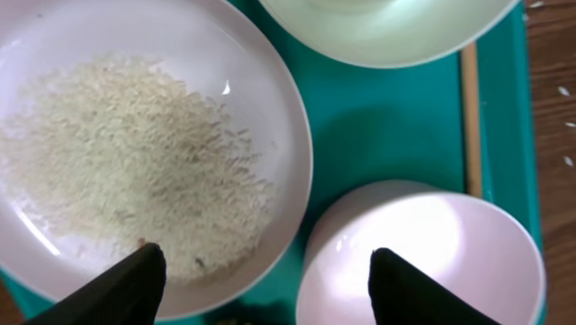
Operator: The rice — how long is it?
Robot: 15.0 cm.
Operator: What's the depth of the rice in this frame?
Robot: 16.9 cm.
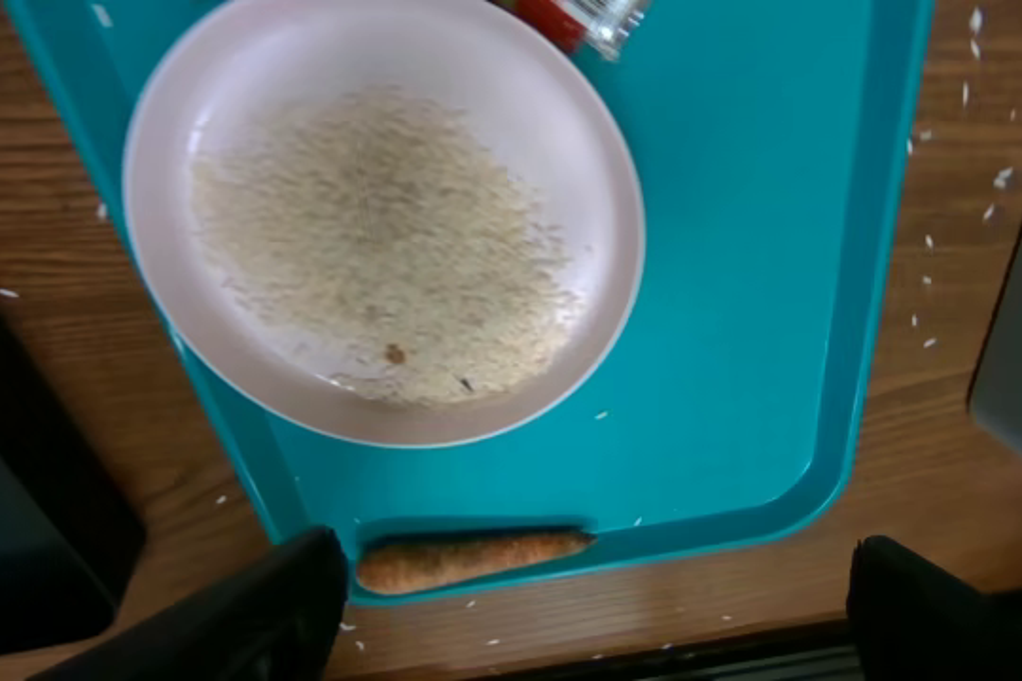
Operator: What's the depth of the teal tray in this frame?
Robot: 24.3 cm.
